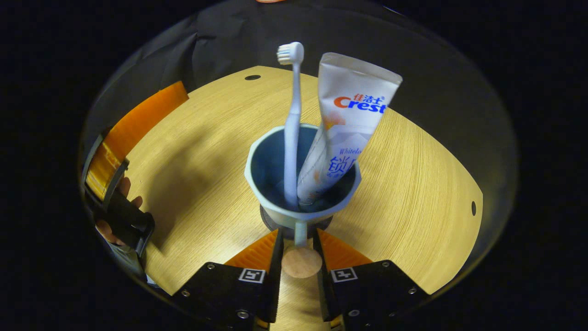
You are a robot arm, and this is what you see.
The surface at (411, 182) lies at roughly 20.9 cm from the camera.
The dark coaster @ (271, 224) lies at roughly 17.0 cm from the camera.
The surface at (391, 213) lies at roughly 18.4 cm from the camera.
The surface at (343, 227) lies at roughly 17.8 cm from the camera.
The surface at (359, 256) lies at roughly 7.8 cm from the camera.
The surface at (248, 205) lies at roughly 19.3 cm from the camera.
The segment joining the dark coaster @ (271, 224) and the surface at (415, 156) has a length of 31.5 cm.
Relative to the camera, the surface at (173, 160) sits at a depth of 23.0 cm.
